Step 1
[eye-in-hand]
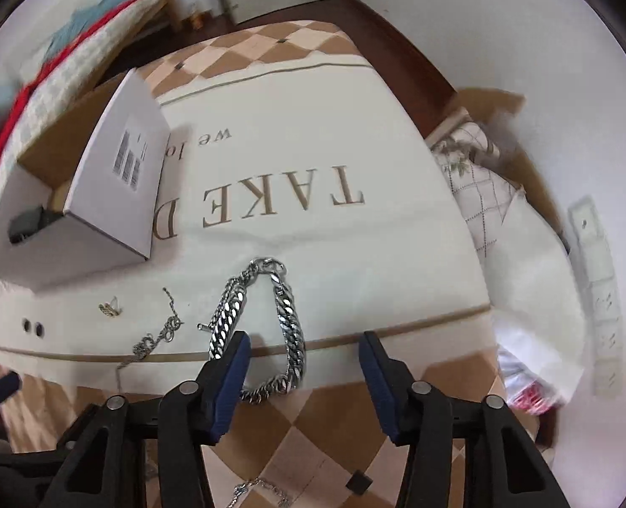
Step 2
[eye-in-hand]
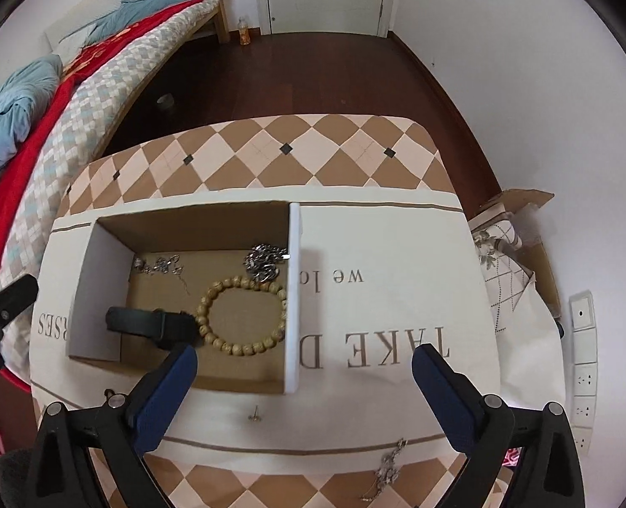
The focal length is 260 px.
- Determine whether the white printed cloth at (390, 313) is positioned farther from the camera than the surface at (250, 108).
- no
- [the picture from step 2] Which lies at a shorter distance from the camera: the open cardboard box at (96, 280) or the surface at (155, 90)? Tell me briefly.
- The open cardboard box at (96, 280), by the look of it.
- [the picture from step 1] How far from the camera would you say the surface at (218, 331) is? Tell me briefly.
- Roughly 0.126 m from the viewpoint.
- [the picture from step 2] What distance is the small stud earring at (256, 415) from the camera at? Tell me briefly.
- 0.175 m.
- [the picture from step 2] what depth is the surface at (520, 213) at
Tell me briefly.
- 0.514 m or so.
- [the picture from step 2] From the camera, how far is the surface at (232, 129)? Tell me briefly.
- Roughly 0.294 m from the viewpoint.
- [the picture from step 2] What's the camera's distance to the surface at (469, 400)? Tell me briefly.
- Estimated at 0.062 m.
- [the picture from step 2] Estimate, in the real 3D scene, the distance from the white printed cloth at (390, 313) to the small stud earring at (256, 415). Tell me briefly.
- About 0.141 m.
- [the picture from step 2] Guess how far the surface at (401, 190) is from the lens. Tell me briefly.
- It's roughly 0.260 m from the lens.
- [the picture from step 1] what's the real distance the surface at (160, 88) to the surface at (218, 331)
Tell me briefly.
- Estimated: 0.262 m.
